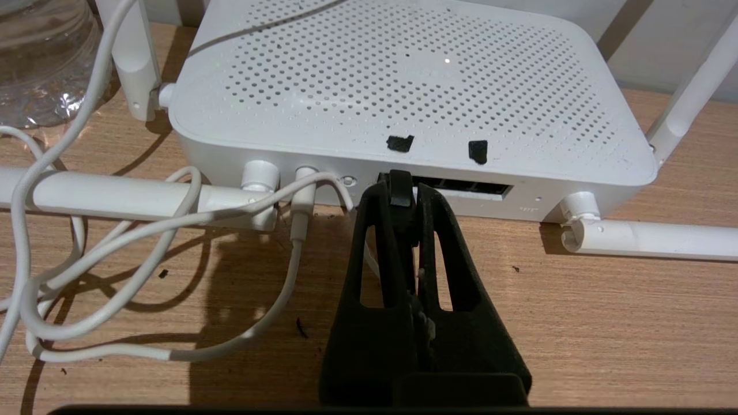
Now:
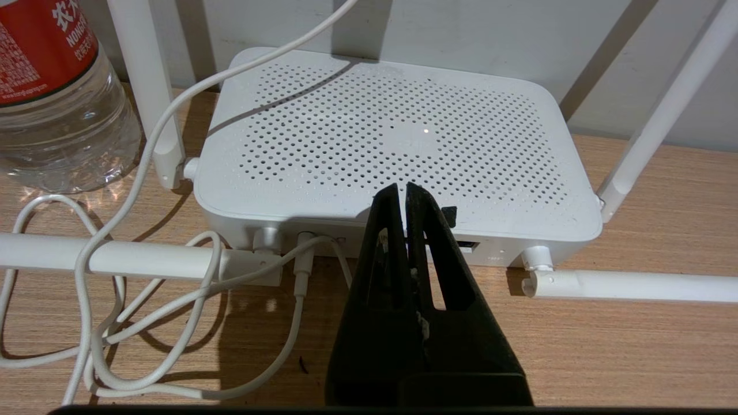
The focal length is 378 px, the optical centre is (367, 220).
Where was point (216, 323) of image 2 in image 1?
[196, 277]
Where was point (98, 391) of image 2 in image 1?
[42, 354]
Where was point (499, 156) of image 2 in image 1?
[532, 90]
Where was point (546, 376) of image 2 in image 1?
[592, 346]
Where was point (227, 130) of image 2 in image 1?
[212, 50]
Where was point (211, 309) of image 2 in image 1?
[190, 262]
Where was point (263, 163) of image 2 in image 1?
[254, 86]
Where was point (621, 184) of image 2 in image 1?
[676, 125]
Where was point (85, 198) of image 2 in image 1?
[42, 134]
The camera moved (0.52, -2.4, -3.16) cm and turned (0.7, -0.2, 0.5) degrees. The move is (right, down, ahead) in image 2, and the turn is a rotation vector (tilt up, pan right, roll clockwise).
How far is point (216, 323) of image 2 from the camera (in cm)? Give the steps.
Match in image 1: (196, 277)
Lens distortion: small
With the camera's turn undone = (196, 277) rotated by (-0.7, 0.2, -0.5) degrees = (198, 283)
Disparity in y = 283 − 323 = -40 px
Pixels from centre = 283 − 220 = 63 px
Depth = (focal length × move down − pixels from centre × move ahead) ÷ disparity = (378 × (-2.4) − 63 × (-3.16)) ÷ (-40) = (-907.2 − (-199.08)) ÷ (-40) = -708.12 ÷ (-40) = 17.7 cm
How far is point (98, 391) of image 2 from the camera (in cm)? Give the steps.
Match in image 1: (42, 354)
Lens distortion: small
With the camera's turn undone = (42, 354) rotated by (-0.7, 0.2, -0.5) degrees = (44, 362)
Disparity in x = 44 − 98 = -54 px
Pixels from centre = 44 − 367 = -323 px
Depth = (focal length × move right − pixels from centre × move ahead) ÷ disparity = (378 × 0.52 − (-323) × (-3.16)) ÷ (-54) = (196.56 − 1020.68) ÷ (-54) = -824.12 ÷ (-54) = 15.3 cm
